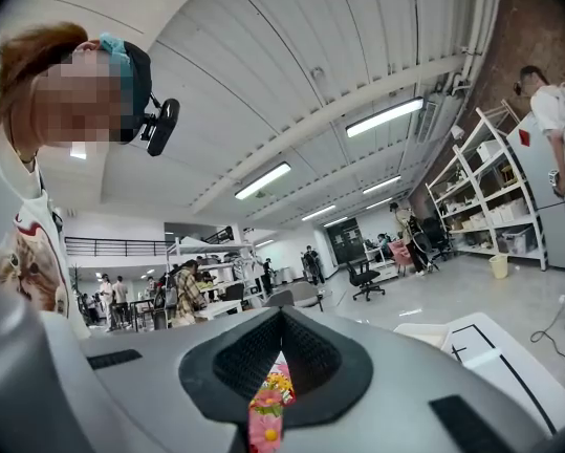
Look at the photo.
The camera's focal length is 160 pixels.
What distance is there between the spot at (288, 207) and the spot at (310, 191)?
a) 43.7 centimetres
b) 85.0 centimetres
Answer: b)
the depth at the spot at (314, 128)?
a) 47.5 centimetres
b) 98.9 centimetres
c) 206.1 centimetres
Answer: c)
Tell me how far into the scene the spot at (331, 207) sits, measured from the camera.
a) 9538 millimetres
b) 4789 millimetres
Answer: b)
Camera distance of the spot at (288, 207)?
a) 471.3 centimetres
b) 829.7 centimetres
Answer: a)
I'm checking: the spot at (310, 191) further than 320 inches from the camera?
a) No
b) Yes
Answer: a)
